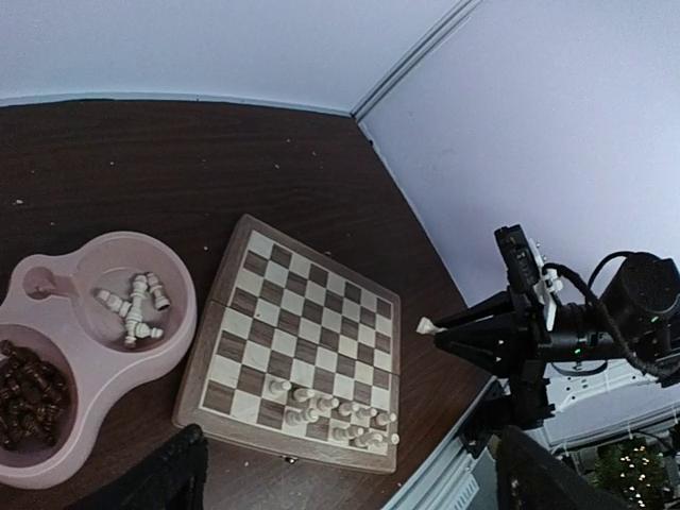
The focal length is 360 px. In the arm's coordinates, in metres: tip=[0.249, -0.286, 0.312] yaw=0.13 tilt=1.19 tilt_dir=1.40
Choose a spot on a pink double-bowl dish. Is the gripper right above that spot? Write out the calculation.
Pink double-bowl dish: at (53, 316)
Where the gripper would land: (171, 468)
Error right in the picture ≈ -0.148 m
Error up in the picture ≈ 0.094 m
Picture right, in the arm's axes = (cos(yaw), sin(yaw)) = (cos(0.13), sin(0.13)) = (0.992, 0.130)
Picture up, in the arm's axes = (-sin(yaw), cos(yaw)) = (-0.130, 0.992)
Move = error right × picture right + error up × picture up = -0.148 × (0.992, 0.130) + 0.094 × (-0.130, 0.992) = (-0.159, 0.074) m
Goal = tip + move = (0.249, -0.286) + (-0.159, 0.074) = (0.090, -0.212) m
Length of the move = √((-0.159)² + 0.074²) = 0.175 m
Lined up (within 0.02 m)? 0.175 ≥ 0.02, so no
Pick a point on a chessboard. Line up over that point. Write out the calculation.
Chessboard: at (291, 376)
Where the gripper would land: (171, 468)
Error right in the picture ≈ 0.115 m
Error up in the picture ≈ 0.128 m
Picture right, in the arm's axes = (cos(yaw), sin(yaw)) = (cos(0.13), sin(0.13)) = (0.992, 0.130)
Picture up, in the arm's axes = (-sin(yaw), cos(yaw)) = (-0.130, 0.992)
Move = error right × picture right + error up × picture up = 0.115 × (0.992, 0.130) + 0.128 × (-0.130, 0.992) = (0.097, 0.142) m
Goal = tip + move = (0.249, -0.286) + (0.097, 0.142) = (0.346, -0.144) m
Length of the move = √(0.097² + 0.142²) = 0.172 m
Lined up to begin with (within 0.02 m)? 0.172 ≥ 0.02, so no
